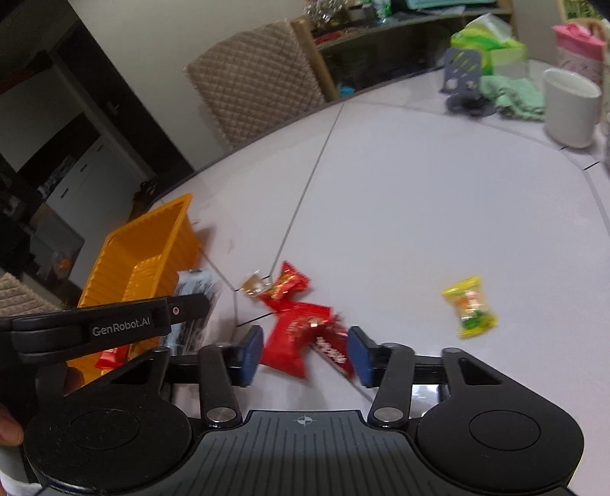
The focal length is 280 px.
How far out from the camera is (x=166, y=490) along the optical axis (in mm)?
32

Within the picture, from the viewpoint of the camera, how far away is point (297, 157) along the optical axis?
423mm

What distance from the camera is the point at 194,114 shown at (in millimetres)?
1163

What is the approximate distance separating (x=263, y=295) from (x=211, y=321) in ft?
0.269

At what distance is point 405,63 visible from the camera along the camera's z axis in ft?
3.419

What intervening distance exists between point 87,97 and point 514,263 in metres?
3.470

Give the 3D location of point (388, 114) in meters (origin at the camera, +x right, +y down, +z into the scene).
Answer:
(0.135, -0.241, 0.402)

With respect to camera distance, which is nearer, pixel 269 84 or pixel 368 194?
pixel 368 194

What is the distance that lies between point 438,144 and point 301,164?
0.200 meters

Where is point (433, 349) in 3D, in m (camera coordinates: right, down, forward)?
(0.097, 0.065, 0.194)

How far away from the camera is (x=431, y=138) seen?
12.98 inches

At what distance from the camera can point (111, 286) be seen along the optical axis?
15.36 inches

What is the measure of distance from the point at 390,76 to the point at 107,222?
2.447 meters

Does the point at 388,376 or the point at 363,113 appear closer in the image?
the point at 388,376

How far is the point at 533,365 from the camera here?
15.0cm

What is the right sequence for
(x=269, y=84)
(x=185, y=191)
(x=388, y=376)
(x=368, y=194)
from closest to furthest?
(x=388, y=376) → (x=368, y=194) → (x=185, y=191) → (x=269, y=84)

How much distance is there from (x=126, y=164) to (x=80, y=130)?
0.689 m

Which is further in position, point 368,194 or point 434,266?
point 368,194

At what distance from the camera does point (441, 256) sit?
234 millimetres

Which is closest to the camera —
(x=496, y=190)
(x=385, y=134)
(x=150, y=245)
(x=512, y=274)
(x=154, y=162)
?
(x=512, y=274)

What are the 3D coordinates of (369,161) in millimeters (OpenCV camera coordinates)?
(85, -134, 350)

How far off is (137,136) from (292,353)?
10.563 ft

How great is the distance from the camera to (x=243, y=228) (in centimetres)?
37.1
